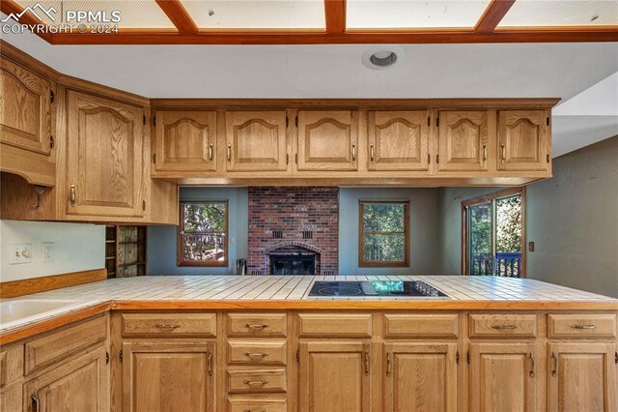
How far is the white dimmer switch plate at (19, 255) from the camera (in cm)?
183.5
